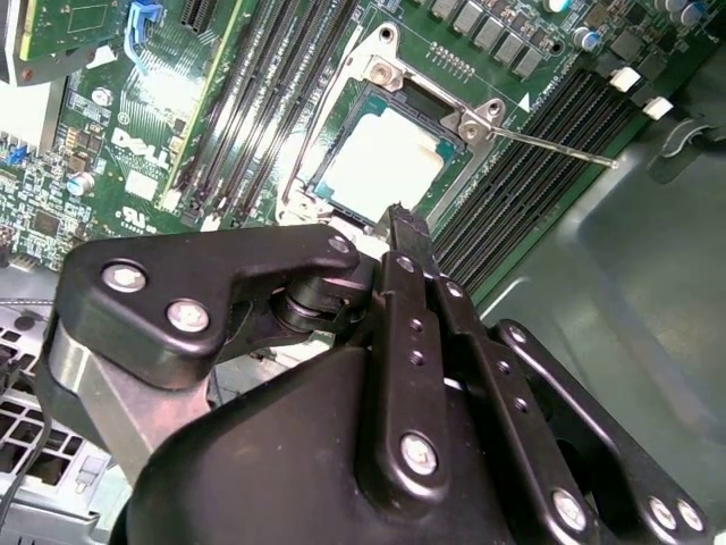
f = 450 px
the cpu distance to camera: 19.7 centimeters
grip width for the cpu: 4.3 centimeters
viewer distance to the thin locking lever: 19.9 centimeters
